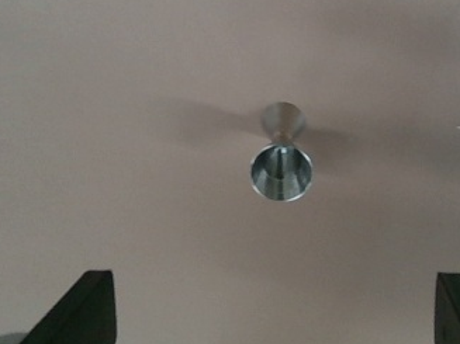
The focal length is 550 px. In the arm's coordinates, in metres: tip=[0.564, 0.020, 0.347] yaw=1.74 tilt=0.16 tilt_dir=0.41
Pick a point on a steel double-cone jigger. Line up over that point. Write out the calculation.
Steel double-cone jigger: pixel (282, 166)
Where the gripper would land: (283, 74)
Gap right in the image ≈ -0.002 m
Gap up in the image ≈ -0.051 m
Image right, in the arm's axes = (cos(yaw), sin(yaw)) = (cos(1.74), sin(1.74)) = (-0.168, 0.986)
Image up, in the arm's axes = (-sin(yaw), cos(yaw)) = (-0.986, -0.168)
Move = gap right · image right + gap up · image up = -0.002 · (-0.168, 0.986) + (-0.051) · (-0.986, -0.168) = (0.051, 0.007) m
Target = tip + move = (0.564, 0.020) + (0.051, 0.007) = (0.615, 0.027) m
Length of the move = √(0.051² + 0.007²) = 0.051 m
Lined up already (within 0.02 m)? 0.051 ≥ 0.02, so no
